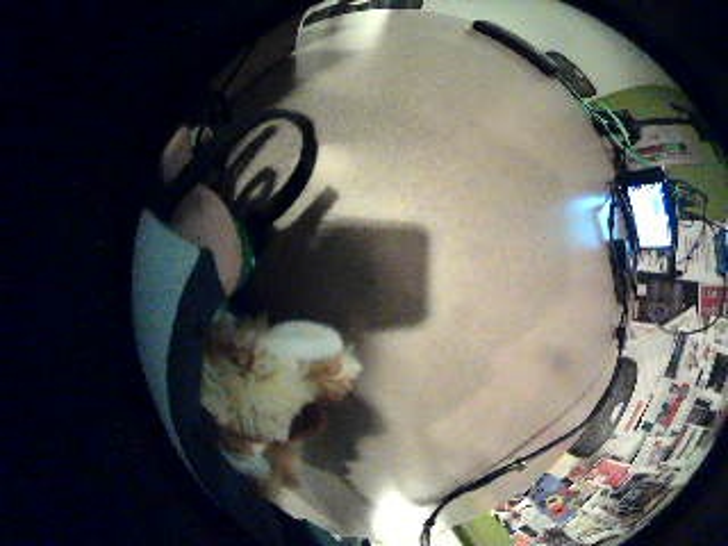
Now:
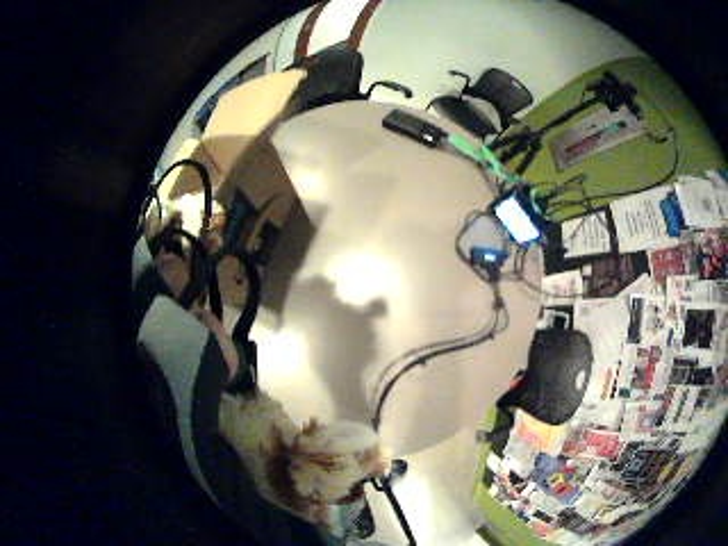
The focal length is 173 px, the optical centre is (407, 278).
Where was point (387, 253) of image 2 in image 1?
[537, 204]
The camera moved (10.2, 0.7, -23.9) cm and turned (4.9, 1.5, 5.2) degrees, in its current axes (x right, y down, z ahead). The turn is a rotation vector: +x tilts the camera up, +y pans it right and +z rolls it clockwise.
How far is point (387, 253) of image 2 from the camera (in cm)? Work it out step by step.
Same point in image 1: (537, 204)
Lens distortion: too large to triangulate
Depth by eye ≈ 31.8 cm
